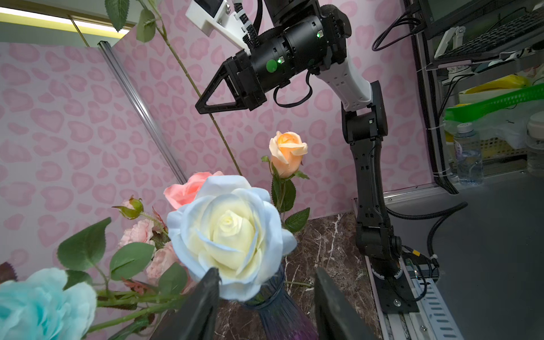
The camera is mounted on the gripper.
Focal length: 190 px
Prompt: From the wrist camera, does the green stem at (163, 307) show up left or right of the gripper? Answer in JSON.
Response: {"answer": "left"}

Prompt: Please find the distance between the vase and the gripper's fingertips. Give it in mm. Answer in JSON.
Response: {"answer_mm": 350}

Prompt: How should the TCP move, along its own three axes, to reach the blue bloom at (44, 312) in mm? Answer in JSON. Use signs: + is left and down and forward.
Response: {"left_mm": 129, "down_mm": 31, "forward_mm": 1}

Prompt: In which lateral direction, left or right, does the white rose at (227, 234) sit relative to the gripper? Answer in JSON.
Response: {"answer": "left"}

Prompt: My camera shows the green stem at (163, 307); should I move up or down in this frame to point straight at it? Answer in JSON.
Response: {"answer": "down"}

